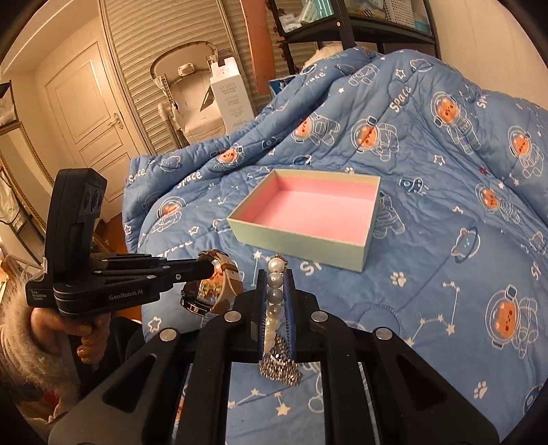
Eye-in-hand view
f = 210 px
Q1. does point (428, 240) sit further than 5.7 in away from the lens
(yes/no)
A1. yes

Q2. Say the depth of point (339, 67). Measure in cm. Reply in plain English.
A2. The camera sees point (339, 67) at a depth of 43.1 cm.

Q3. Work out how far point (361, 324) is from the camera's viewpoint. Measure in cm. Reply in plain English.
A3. From the lens, point (361, 324) is about 19.5 cm away.

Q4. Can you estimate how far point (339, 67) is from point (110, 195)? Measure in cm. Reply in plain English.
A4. The segment joining point (110, 195) and point (339, 67) has a length of 254.8 cm.

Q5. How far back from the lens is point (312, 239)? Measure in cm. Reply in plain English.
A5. Point (312, 239) has a depth from the camera of 24.2 cm.

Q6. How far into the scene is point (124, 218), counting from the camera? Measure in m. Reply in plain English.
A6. Looking through the camera, point (124, 218) is about 0.466 m away.

